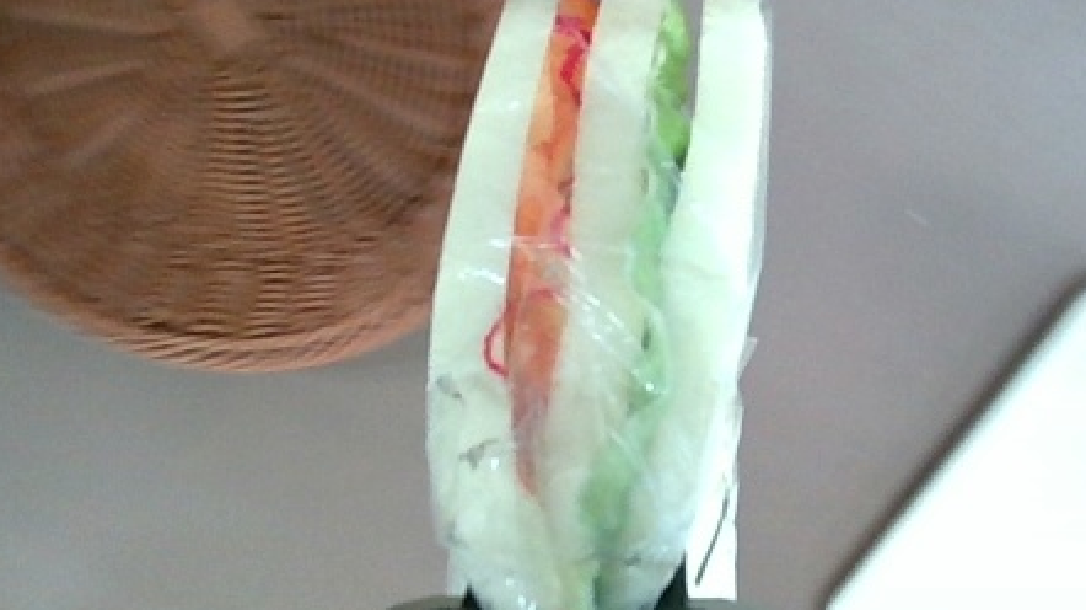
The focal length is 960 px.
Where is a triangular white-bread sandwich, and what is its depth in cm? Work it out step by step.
Position in the image: (600, 257)
Endpoints: (430, 375), (737, 413)
Size in pixels = √((737 - 430)² + (413 - 375)²) = 309 px
Real size ≈ 4.1 cm
Depth = focal length × real size / size in pixels = 960 × 4.1 / 309 = 12.7 cm
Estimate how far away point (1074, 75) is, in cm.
42.2
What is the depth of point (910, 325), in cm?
46.4
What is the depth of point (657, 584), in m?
0.124
